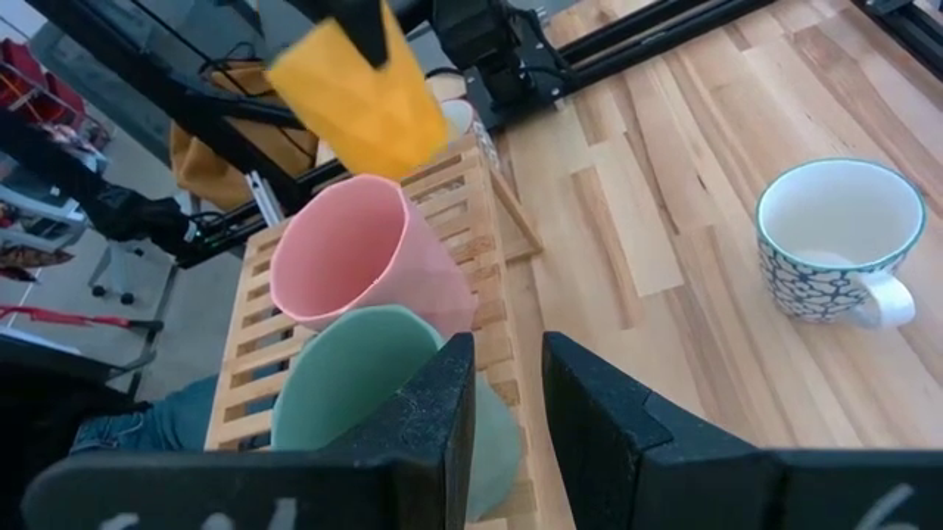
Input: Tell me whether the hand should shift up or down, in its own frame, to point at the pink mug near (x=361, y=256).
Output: down
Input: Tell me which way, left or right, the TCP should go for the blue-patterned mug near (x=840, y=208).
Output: right
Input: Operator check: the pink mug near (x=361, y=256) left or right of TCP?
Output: left
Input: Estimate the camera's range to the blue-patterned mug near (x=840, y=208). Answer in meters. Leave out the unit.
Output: 0.323
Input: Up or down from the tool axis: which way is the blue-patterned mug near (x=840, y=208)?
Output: down
